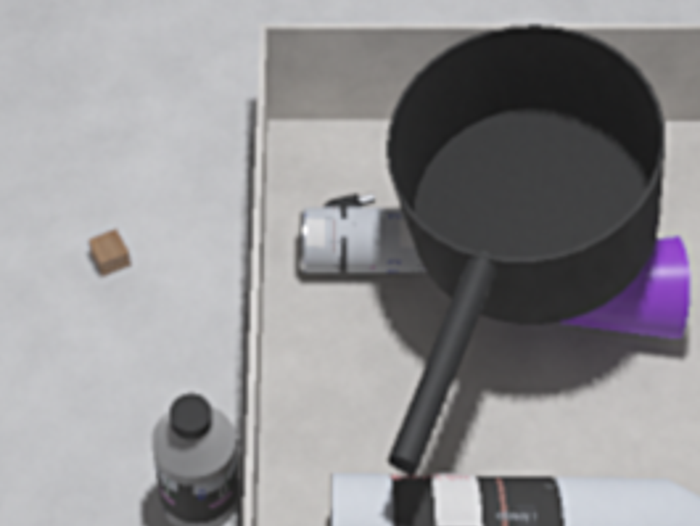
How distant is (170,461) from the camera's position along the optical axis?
1.043 m

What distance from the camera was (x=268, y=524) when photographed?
3.663 ft

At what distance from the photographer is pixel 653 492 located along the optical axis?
1049mm

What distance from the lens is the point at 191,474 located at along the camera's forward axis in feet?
3.421

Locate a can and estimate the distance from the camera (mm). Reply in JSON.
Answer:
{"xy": [355, 241], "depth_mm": 1214}

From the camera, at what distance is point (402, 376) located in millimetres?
1196

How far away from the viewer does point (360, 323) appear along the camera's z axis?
1224 millimetres

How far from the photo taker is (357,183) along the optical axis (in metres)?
1.310
